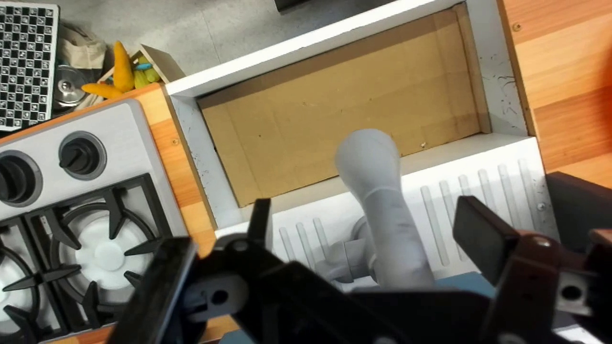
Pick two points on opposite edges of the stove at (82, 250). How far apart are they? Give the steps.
Actual size ~ 23.0 cm
Opposite edges: (48, 121), (103, 325)
Apparent size = sqrt((103 - 48)**2 + (325 - 121)**2) = 211 px
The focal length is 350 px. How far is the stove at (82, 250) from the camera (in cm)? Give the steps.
Distance from the camera = focal length * actual size / apparent size = 350 * 23.0 / 211 = 38.2 cm
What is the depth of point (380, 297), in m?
0.093
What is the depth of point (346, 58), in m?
0.419
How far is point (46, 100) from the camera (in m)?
0.849
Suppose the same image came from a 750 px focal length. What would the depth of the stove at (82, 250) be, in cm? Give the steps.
Distance from the camera = focal length * actual size / apparent size = 750 * 23.0 / 211 = 81.8 cm
